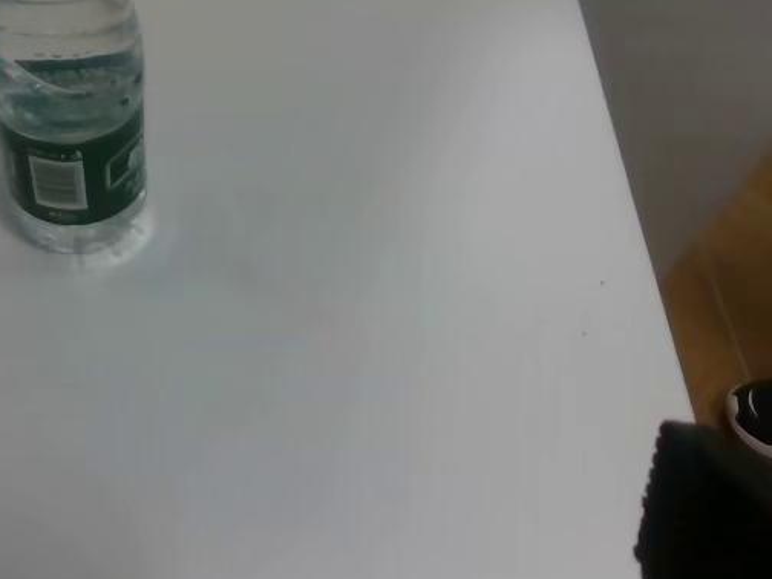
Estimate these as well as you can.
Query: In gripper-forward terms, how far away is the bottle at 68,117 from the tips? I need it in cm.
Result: 24.3 cm.
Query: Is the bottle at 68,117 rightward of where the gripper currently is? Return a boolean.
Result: False
